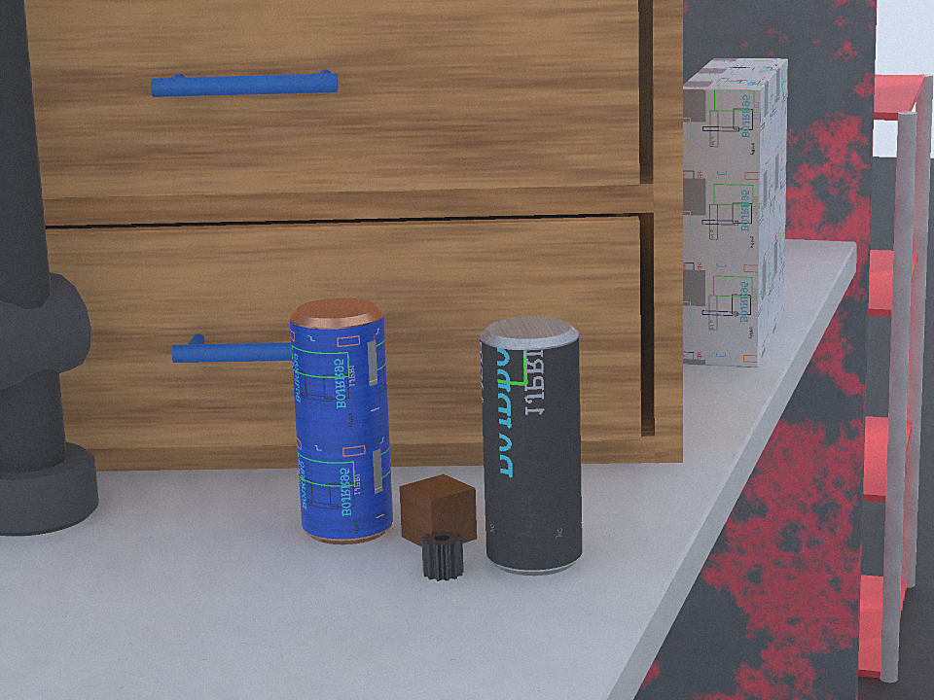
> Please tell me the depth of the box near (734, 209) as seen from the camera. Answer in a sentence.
The distance between the lens and the box near (734, 209) is 1369 mm.
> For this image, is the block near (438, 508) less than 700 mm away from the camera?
No.
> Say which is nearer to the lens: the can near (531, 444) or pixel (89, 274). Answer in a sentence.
Weighing the can near (531, 444) against pixel (89, 274) for camera distance, the nearer is the can near (531, 444).
